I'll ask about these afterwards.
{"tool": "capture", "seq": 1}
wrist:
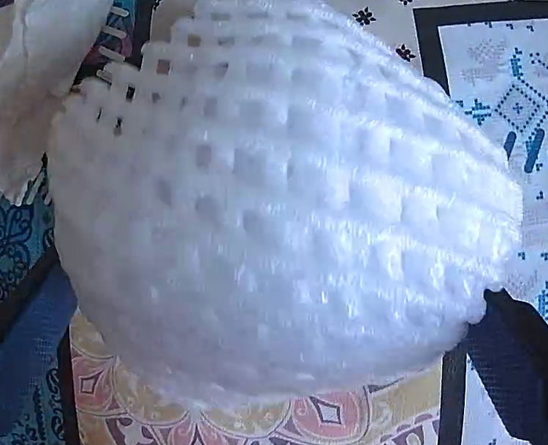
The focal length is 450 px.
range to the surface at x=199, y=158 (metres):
0.077
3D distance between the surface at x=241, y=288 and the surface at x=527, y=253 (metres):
0.089
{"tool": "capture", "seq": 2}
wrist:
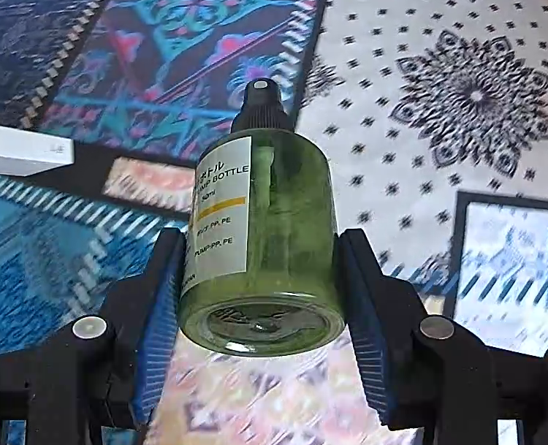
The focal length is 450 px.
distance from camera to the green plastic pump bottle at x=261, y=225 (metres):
0.098
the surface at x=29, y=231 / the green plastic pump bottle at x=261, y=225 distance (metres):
0.235
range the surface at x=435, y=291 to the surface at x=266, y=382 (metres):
0.093
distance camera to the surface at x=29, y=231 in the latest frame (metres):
0.271
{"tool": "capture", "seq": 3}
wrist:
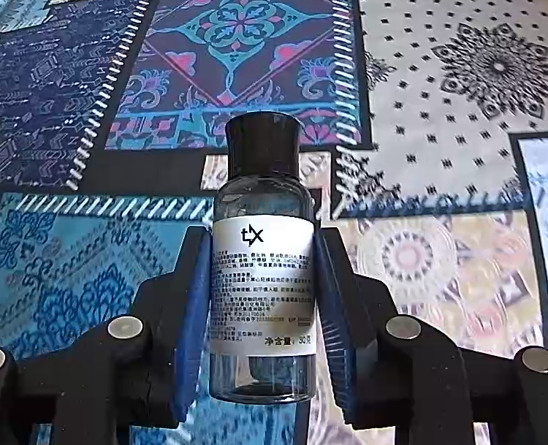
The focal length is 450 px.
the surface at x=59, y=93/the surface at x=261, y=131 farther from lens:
surface at x=59, y=93
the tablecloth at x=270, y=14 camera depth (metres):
0.359
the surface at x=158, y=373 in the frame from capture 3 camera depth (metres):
0.077
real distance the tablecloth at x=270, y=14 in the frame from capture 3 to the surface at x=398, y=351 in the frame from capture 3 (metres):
0.347
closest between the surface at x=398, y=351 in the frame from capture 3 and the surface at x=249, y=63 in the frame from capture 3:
surface at x=398, y=351 in the frame from capture 3
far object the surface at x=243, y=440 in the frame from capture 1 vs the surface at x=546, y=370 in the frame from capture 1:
surface at x=243, y=440 in the frame from capture 1
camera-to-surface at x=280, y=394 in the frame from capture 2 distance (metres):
0.209
